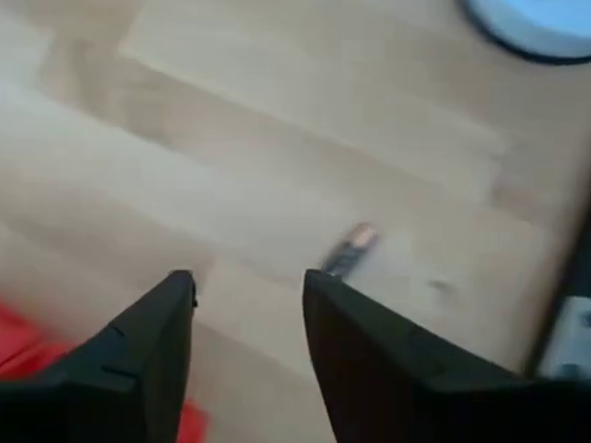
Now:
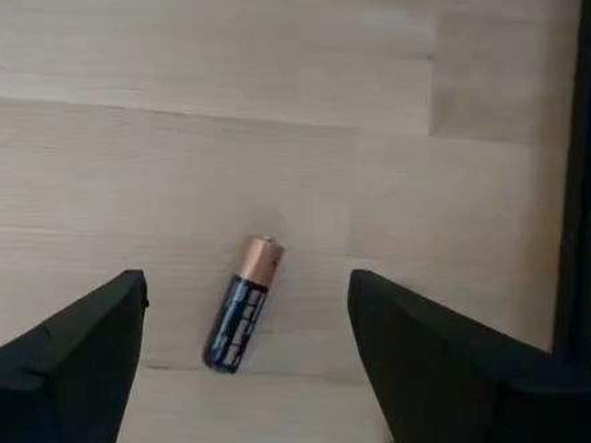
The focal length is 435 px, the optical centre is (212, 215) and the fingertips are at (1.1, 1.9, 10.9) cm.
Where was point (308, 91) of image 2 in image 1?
[414, 153]
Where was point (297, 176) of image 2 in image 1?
[396, 199]
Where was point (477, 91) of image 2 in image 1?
[521, 187]
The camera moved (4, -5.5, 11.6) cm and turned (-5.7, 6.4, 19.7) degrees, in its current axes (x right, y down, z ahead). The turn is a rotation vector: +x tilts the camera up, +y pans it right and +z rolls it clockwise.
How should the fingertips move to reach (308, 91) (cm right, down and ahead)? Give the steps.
Match in image 1: (414, 153)
Lens distortion: small
Corrected for the turn = (414, 153) rotated by (5.7, -6.4, -19.7) degrees = (324, 56)
Parallax in y = 56 - 91 = -35 px
Pixels from centre = 56 - 215 = -159 px
Depth = (focal length * move down - pixels from centre * move ahead) / parallax = (435 * (-5.5) - (-159) * 11.6) / (-35) = (-2392.5 - (-1844.4)) / (-35) = -548.1 / (-35) = 15.7 cm
Right of the camera = (x - centre x) * depth / focal length = (308 - 212) * 15.7 / 435 = 3.5 cm
Down from the camera = (y - centre y) * depth / focal length = (91 - 215) * 15.7 / 435 = -4.5 cm
From the fingertips = (right, down, depth) - fingertips = (3.5, -4.5, 15.7) - (1.1, 1.9, 10.9) = (2.4, -6.4, 4.8) cm
Between the fingers? no
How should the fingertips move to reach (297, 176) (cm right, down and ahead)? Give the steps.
Match in image 1: (396, 199)
Lens distortion: small
Corrected for the turn = (396, 199) rotated by (5.7, -6.4, -19.7) degrees = (321, 106)
Parallax in y = 106 - 176 = -70 px
Pixels from centre = 106 - 215 = -109 px
Depth = (focal length * move down - pixels from centre * move ahead) / parallax = (435 * (-5.5) - (-109) * 11.6) / (-70) = (-2392.5 - (-1264.4)) / (-70) = -1128.1 / (-70) = 16.1 cm
Right of the camera = (x - centre x) * depth / focal length = (297 - 212) * 16.1 / 435 = 3.1 cm
Down from the camera = (y - centre y) * depth / focal length = (176 - 215) * 16.1 / 435 = -1.4 cm
From the fingertips = (right, down, depth) - fingertips = (3.1, -1.4, 16.1) - (1.1, 1.9, 10.9) = (2.0, -3.3, 5.2) cm
Between the fingers? no
